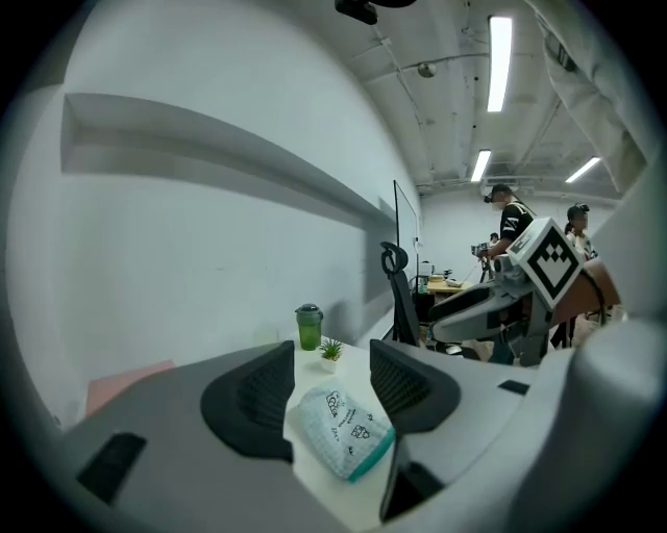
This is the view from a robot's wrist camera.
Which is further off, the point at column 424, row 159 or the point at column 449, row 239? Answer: point at column 449, row 239
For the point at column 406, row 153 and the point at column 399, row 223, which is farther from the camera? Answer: point at column 406, row 153
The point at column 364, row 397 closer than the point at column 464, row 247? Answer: yes
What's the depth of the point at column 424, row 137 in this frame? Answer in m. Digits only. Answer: 1.98
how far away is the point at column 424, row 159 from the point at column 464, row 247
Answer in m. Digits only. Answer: 2.57
